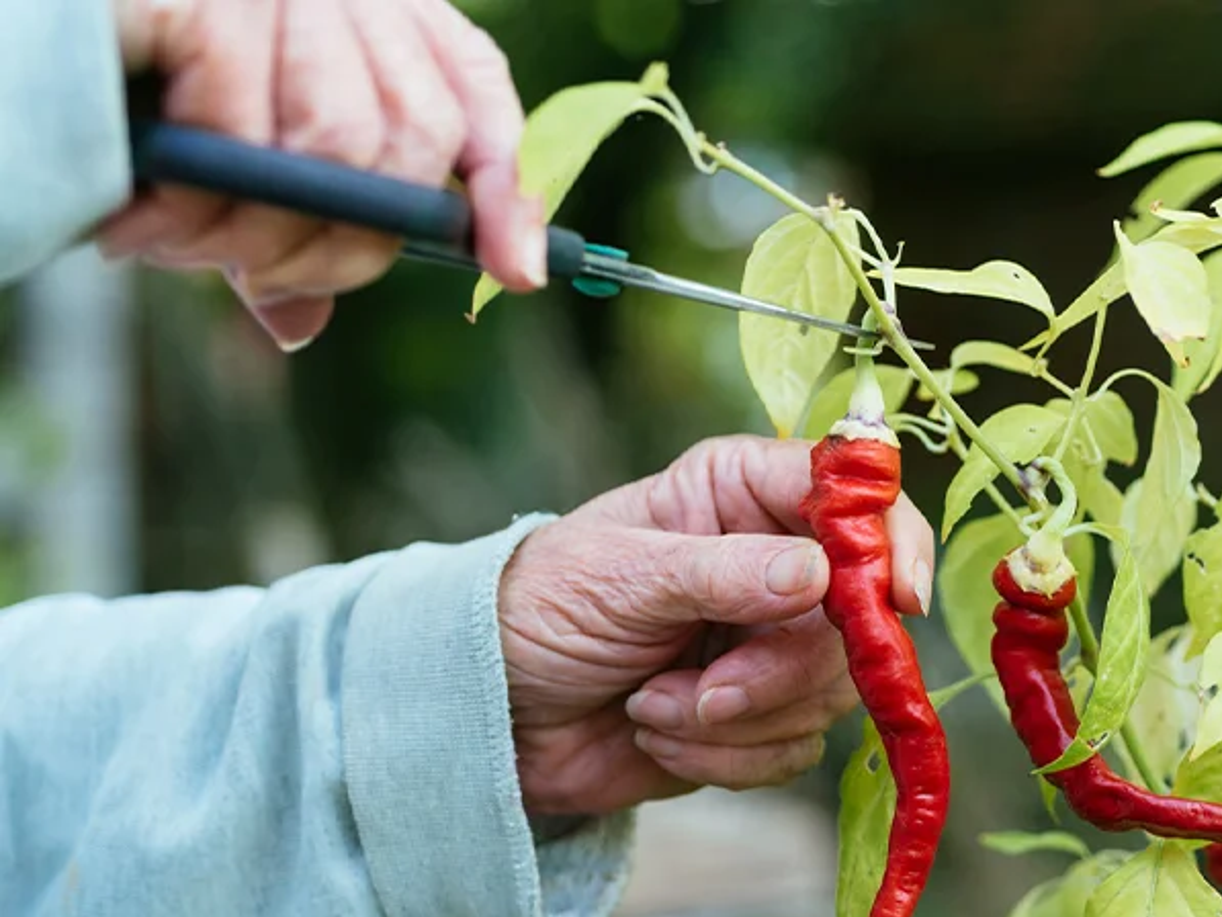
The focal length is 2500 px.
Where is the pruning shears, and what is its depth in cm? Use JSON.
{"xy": [406, 213], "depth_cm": 53.3}
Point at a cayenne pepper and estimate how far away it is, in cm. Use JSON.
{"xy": [881, 658], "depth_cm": 55.4}
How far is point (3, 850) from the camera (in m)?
0.690
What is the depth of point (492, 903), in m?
0.661
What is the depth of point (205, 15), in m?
0.527
